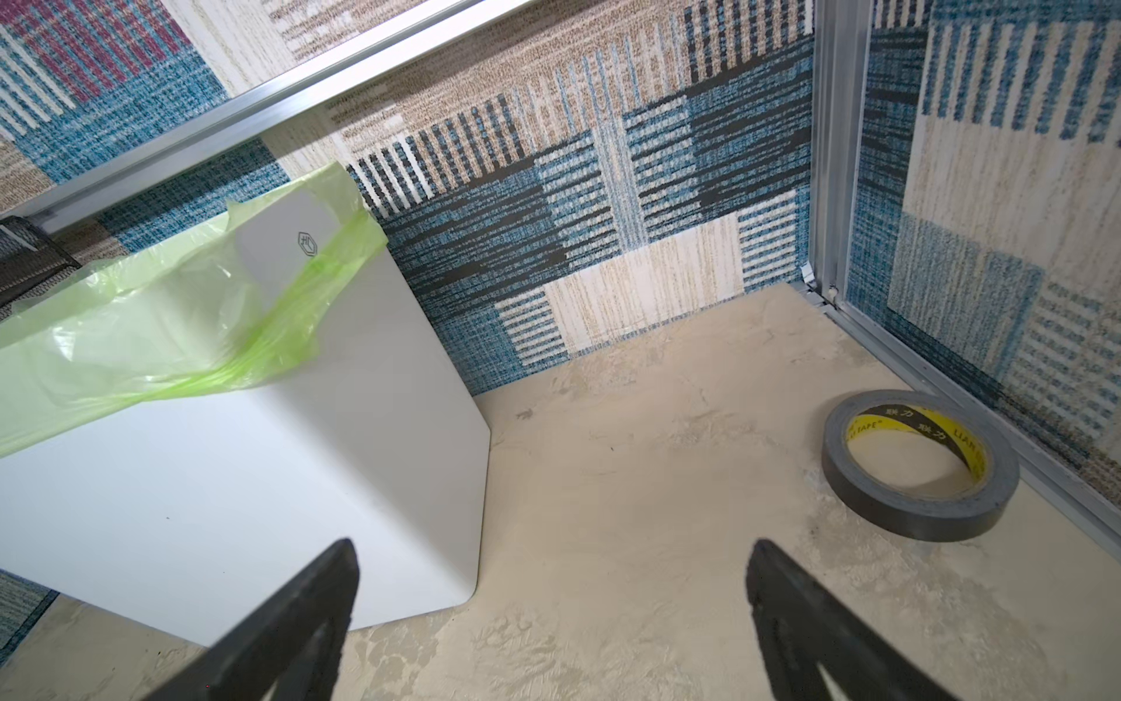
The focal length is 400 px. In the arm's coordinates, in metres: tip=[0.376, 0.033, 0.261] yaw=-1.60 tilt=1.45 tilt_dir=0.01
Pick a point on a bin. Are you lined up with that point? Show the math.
Bin: pixel (243, 486)
Going straight down, the gripper lands: below the image
Offset right in the image ≈ -0.203 m
Offset up in the image ≈ 0.101 m
Image right, in the arm's axes = (cos(yaw), sin(yaw)) = (cos(-1.60), sin(-1.60)) = (-0.029, -1.000)
Image up, in the arm's axes = (-sin(yaw), cos(yaw)) = (1.000, -0.029)
Move = offset right · image right + offset up · image up = -0.203 · (-0.029, -1.000) + 0.101 · (1.000, -0.029) = (0.107, 0.200) m
Target = tip + move = (0.376, 0.033) + (0.107, 0.200) = (0.483, 0.233) m
Length of the move = √(0.107² + 0.200²) = 0.227 m
Lined up (within 0.02 m)? 0.227 ≥ 0.02, so no
